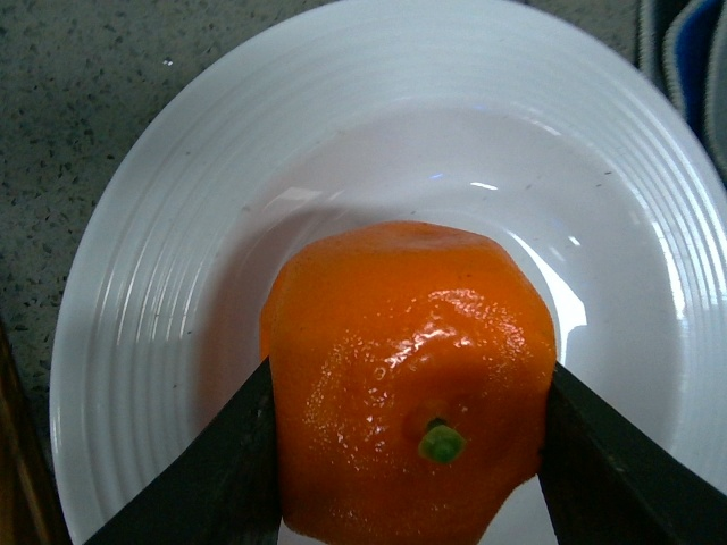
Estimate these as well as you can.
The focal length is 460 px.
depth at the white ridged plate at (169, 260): 11.4 cm
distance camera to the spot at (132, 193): 11.0 cm
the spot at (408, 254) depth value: 8.4 cm
